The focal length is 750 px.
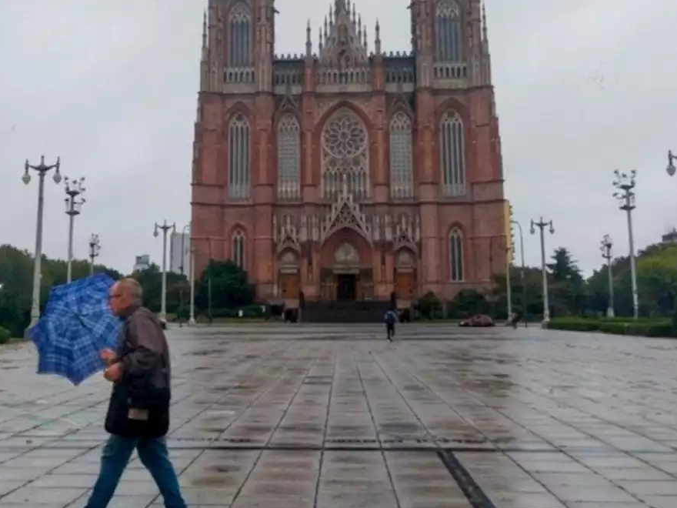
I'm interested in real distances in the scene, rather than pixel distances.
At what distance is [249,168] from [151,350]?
65605 mm

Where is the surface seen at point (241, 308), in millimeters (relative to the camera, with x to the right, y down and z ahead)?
(-8242, 4623, 63381)

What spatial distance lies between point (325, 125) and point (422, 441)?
213ft

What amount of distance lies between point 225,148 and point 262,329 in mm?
27622

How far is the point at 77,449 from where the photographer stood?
7.50 m

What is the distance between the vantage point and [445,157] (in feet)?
230

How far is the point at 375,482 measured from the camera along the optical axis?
601cm

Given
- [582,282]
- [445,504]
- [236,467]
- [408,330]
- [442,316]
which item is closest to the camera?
[445,504]

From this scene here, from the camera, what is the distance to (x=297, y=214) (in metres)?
69.0

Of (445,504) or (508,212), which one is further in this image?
(508,212)

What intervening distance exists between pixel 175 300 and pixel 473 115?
3214 centimetres

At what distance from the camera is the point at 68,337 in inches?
191

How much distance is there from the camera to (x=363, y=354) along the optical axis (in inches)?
922

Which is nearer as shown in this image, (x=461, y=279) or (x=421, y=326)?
(x=421, y=326)

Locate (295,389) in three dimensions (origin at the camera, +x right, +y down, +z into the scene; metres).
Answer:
(-0.76, 2.40, 13.16)

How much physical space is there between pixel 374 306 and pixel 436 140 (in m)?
17.7

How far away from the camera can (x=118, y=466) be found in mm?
4578

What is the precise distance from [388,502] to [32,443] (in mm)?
4348

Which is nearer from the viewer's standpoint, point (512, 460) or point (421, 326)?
point (512, 460)

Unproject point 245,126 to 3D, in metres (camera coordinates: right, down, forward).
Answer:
(-8.67, -11.90, 69.63)

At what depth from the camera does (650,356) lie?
69.5 feet

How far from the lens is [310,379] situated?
50.0ft

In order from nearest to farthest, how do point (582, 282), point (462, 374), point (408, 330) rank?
point (462, 374), point (408, 330), point (582, 282)
